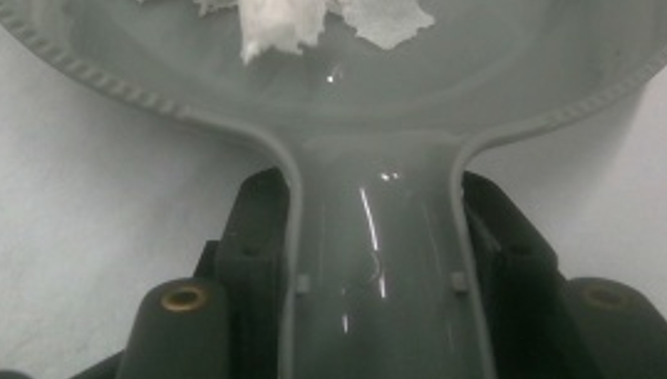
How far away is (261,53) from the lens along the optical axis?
15.4 centimetres

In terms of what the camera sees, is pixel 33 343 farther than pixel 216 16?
No

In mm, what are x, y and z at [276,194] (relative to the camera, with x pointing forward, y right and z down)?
(92, -10, 1)

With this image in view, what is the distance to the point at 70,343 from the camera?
4.95 inches

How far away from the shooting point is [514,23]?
172 mm

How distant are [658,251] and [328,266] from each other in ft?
0.384

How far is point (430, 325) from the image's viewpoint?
0.078 metres

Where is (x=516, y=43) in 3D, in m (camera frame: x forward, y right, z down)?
(0.169, 0.057, -0.046)

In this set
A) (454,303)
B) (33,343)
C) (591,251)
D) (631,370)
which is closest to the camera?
(631,370)

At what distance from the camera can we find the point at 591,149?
16.6cm

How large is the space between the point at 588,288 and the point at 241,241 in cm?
4.8

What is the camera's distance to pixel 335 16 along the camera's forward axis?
165 mm

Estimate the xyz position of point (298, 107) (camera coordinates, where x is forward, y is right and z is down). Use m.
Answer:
(0.150, -0.010, -0.023)

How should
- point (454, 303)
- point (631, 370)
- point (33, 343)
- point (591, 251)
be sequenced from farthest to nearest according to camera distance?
point (591, 251) > point (33, 343) > point (454, 303) > point (631, 370)

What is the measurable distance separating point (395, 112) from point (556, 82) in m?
0.044

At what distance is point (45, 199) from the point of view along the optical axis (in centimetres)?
13.6

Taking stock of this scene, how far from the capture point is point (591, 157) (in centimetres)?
16.5

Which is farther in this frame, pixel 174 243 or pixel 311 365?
pixel 174 243

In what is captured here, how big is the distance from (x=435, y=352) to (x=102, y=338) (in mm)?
87

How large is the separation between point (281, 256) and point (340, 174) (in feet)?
0.071

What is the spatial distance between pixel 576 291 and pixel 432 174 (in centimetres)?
3.0

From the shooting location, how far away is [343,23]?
6.46 inches

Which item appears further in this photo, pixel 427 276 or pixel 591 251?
pixel 591 251
